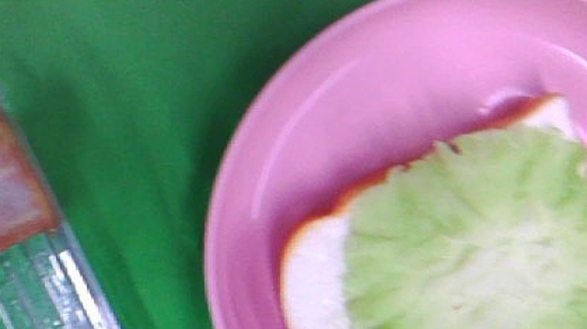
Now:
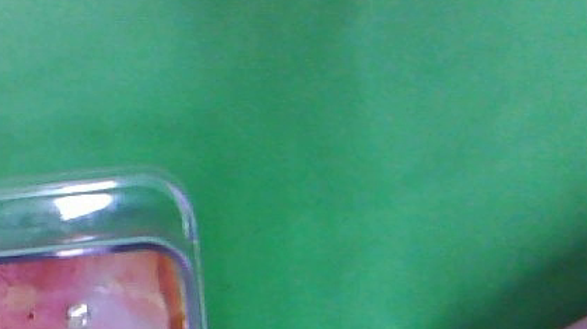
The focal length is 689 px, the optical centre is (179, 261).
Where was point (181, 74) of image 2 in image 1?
[0, 33]
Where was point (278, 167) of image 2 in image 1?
[75, 68]
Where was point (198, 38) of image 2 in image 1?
[2, 9]
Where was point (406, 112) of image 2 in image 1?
[136, 11]
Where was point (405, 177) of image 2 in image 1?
[152, 49]
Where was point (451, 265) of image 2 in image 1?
[202, 94]
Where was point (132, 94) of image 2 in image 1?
out of view
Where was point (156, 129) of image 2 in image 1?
out of view
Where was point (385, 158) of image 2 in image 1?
[136, 42]
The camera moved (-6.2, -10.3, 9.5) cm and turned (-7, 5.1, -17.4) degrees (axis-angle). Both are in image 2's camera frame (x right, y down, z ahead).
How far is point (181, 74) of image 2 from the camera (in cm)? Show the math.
Same point in image 1: (0, 33)
Lens distortion: small
Corrected for the turn = (0, 33) rotated by (7, -5.1, 17.4) degrees = (19, -128)
Disparity in y = -128 − 74 = -202 px
Pixels from centre = -128 − 261 = -389 px
Depth = (focal length × move down − pixels from centre × move ahead) / disparity = (689 × (-10.3) − (-389) × 9.5) / (-202) = (-7096.7 − (-3695.5)) / (-202) = -3401.2 / (-202) = 16.8 cm
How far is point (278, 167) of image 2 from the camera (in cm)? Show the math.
Same point in image 1: (75, 68)
Lens distortion: small
Corrected for the turn = (75, 68) rotated by (7, -5.1, 17.4) degrees = (86, -62)
Disparity in y = -62 − 167 = -229 px
Pixels from centre = -62 − 261 = -323 px
Depth = (focal length × move down − pixels from centre × move ahead) / disparity = (689 × (-10.3) − (-323) × 9.5) / (-229) = (-7096.7 − (-3068.5)) / (-229) = -4028.2 / (-229) = 17.6 cm
